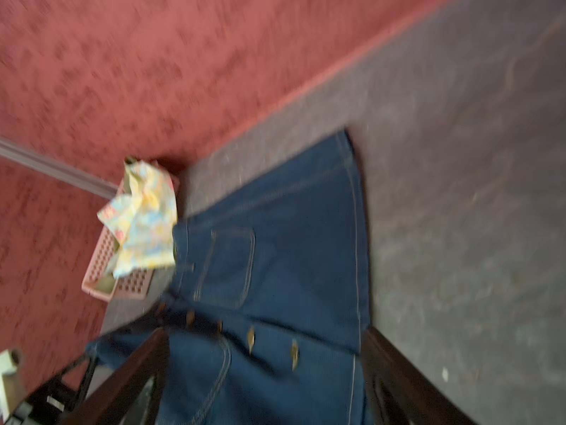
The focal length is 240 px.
If I'm looking through this camera, how far away is pixel column 18, row 21? In m, please. Just the number.
=> 0.356
Would you say pixel column 60, row 62 lies more than 0.32 m from where the camera is?
=> yes
In this picture, how far from the camera is pixel column 301, row 353? In m, please. Just the number.
=> 0.303
How far away does pixel column 125, row 292 sit from the point where this was shot? In m, please. Just the number.
=> 0.535
what is distance of pixel column 408, row 212 to the camera
In m, please. Just the number.
=> 0.296
Is pixel column 46, row 327 at less than 0.26 m from the camera?
=> no
